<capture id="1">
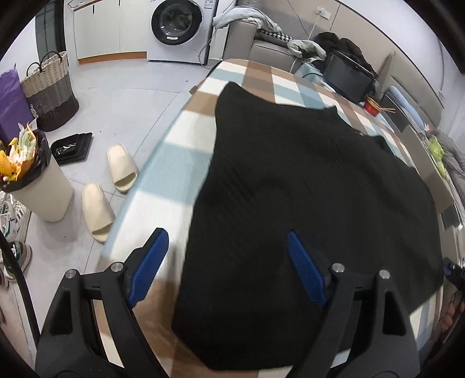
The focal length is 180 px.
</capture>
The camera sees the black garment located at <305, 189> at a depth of 18 centimetres.
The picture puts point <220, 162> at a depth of 17 centimetres.
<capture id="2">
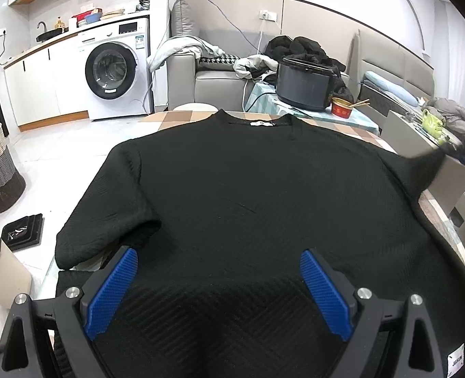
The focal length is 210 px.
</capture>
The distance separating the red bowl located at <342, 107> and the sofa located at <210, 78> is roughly 101 centimetres.
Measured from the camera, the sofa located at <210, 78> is 148 centimetres away.
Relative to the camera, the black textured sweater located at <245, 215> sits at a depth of 24 centimetres.
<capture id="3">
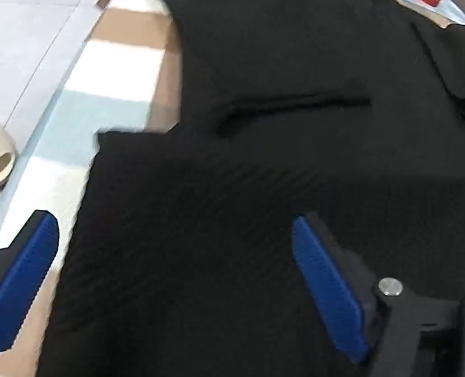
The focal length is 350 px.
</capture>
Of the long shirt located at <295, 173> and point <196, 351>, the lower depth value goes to point <196, 351>.
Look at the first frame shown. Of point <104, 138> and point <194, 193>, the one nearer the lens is point <194, 193>.
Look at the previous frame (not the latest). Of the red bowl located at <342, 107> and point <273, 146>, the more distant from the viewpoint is the red bowl located at <342, 107>.
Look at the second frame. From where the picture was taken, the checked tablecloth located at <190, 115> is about 48 centimetres away.
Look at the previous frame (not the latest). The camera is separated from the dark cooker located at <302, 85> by 90 centimetres.
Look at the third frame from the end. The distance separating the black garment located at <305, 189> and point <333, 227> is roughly 5 centimetres.
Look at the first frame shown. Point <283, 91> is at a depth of 34 centimetres.
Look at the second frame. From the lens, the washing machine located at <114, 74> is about 144 centimetres away.
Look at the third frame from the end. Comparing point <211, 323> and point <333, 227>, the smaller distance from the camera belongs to point <211, 323>.
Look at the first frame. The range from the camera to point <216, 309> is 10 centimetres.
